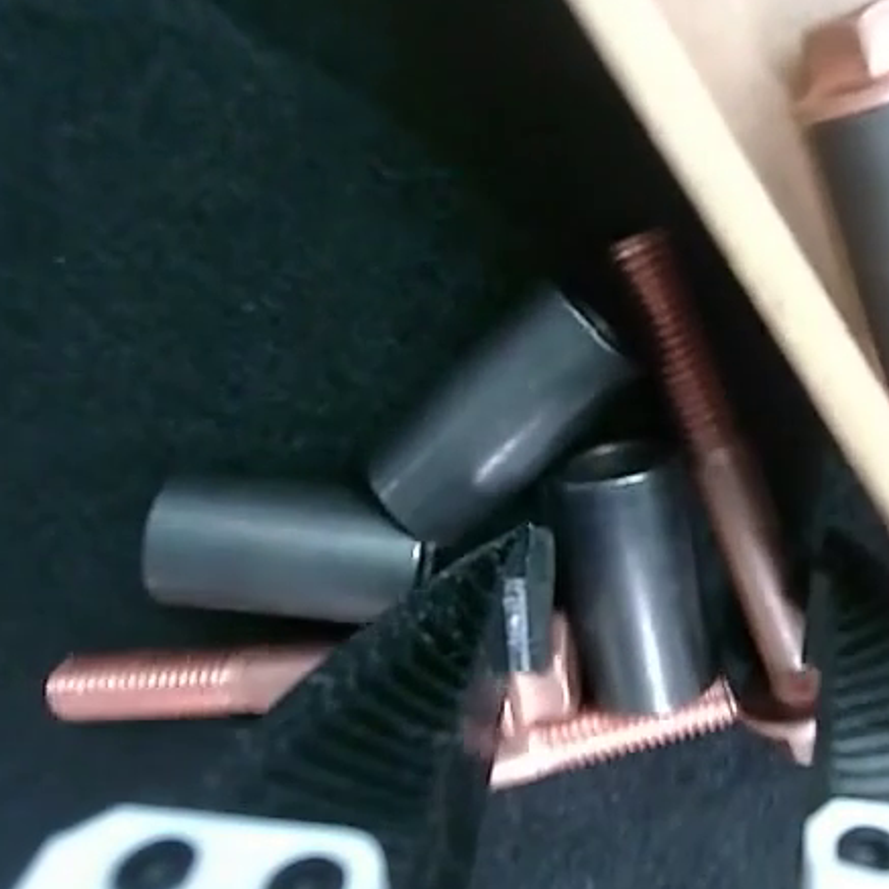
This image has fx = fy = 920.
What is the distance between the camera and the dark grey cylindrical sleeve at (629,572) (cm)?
12.8 centimetres.
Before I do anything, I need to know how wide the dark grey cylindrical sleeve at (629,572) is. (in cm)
Roughly 2.0 centimetres.
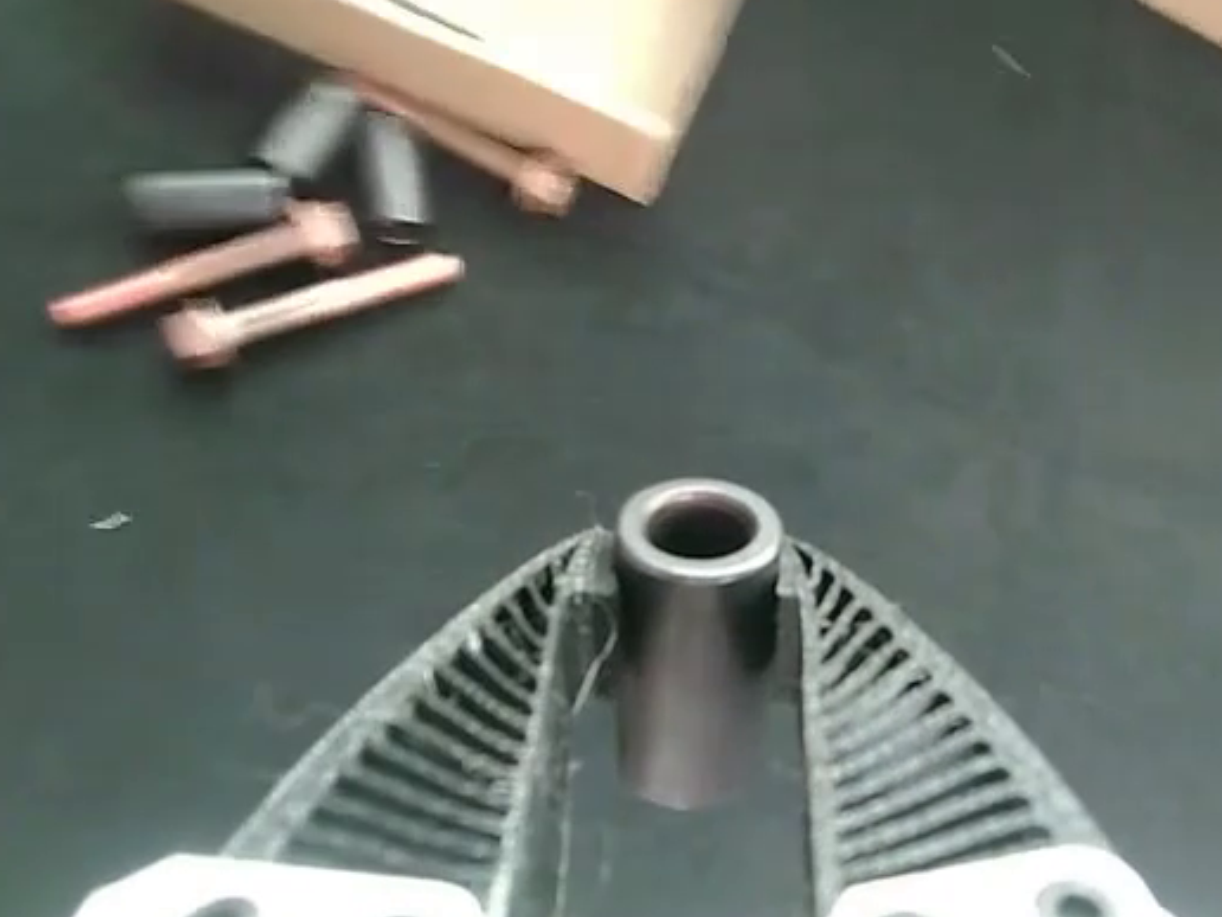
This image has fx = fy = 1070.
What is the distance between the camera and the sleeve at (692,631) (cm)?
12.1 centimetres.
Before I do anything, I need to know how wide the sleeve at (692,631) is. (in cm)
Roughly 1.8 centimetres.
